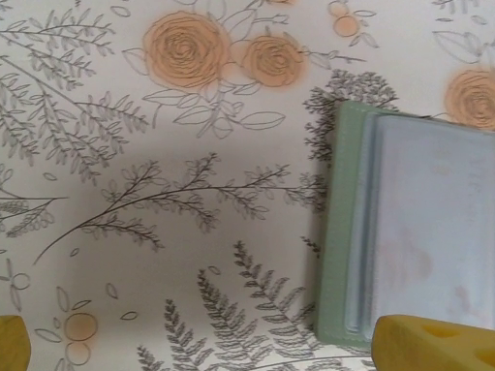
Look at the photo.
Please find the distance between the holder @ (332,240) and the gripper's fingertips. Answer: 83 millimetres
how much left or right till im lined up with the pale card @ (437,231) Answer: Right: 96 millimetres
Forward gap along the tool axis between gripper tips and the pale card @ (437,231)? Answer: 67 millimetres
